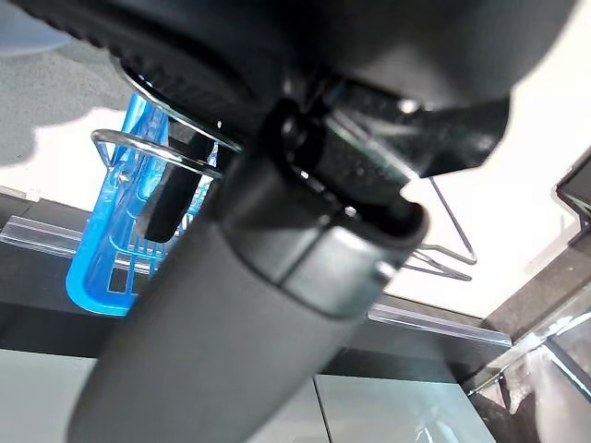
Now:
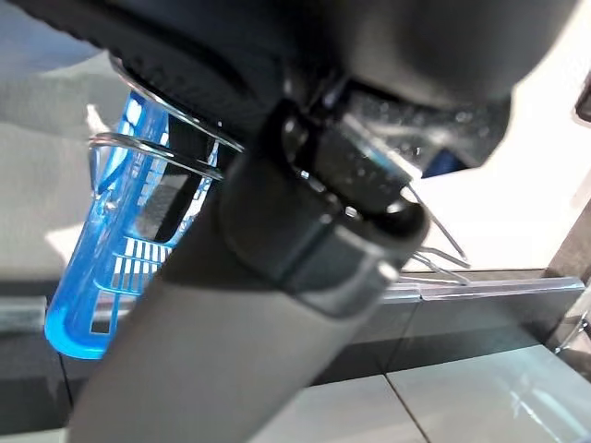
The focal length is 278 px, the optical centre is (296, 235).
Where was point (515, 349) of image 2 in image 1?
[435, 382]
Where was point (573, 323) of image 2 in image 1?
[492, 373]
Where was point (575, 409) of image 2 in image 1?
out of view
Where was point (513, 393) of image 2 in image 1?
[421, 419]
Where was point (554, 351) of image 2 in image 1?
[467, 392]
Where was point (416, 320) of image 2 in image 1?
[356, 334]
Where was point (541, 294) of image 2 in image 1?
[472, 341]
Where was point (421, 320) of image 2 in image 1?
[361, 335]
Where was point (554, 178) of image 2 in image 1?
[518, 243]
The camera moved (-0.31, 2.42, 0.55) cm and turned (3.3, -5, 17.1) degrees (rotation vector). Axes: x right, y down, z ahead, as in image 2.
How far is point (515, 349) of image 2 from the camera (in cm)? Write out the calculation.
Same point in image 1: (435, 382)
Lens distortion: small
With the camera's turn undone = (435, 382) rotated by (-3.3, 5, -17.1) degrees = (515, 356)
Parallax in y = 356 - 349 = 7 px, too small to triangulate
Depth ≈ 103.5 cm
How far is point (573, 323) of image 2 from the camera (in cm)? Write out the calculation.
Same point in image 1: (492, 373)
Lens distortion: small
With the camera's turn undone = (492, 373) rotated by (-3.3, 5, -17.1) degrees = (575, 330)
Parallax in y = 330 - 323 = 7 px, too small to triangulate
Depth ≈ 110.0 cm
